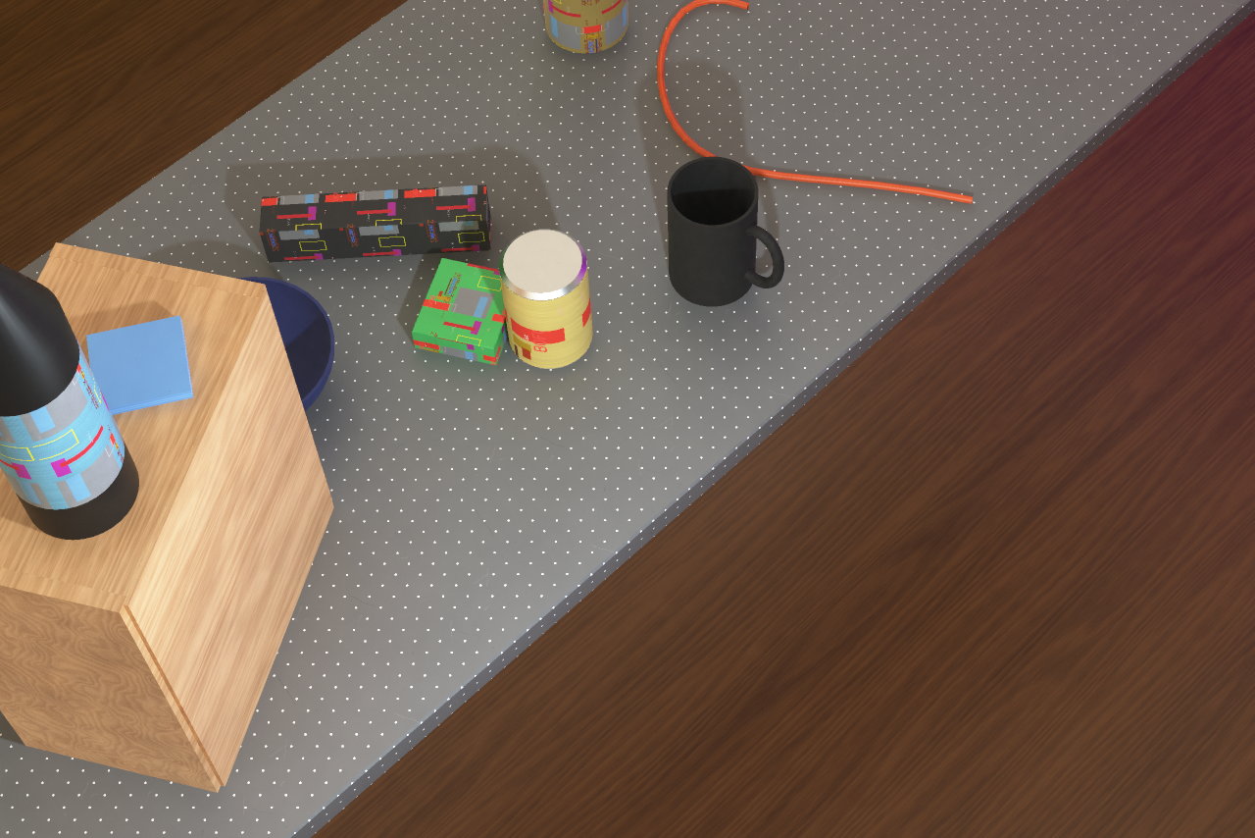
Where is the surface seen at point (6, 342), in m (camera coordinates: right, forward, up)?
(-0.354, 1.125, 0.043)

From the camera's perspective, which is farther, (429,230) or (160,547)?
(429,230)

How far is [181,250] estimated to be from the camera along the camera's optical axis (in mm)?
1803

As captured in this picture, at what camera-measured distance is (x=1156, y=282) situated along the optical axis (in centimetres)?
289.9

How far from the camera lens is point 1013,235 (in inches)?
116.26

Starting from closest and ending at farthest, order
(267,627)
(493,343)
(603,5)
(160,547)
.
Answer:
(160,547), (267,627), (493,343), (603,5)

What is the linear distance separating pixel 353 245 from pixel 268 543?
0.369 meters

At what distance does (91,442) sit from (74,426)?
0.087ft

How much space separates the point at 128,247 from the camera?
1.807 metres

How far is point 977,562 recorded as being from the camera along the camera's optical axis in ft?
8.726

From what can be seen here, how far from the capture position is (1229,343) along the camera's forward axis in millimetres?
2837

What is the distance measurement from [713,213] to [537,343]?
20.7 centimetres

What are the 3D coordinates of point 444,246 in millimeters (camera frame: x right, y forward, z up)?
(-165, 1784, 155)

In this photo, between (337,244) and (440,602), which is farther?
(337,244)

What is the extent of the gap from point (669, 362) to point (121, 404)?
0.540 meters

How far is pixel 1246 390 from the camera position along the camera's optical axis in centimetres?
279.4

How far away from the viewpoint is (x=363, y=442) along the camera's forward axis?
5.532 ft

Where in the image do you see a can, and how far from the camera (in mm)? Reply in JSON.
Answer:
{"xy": [546, 298], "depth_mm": 1629}
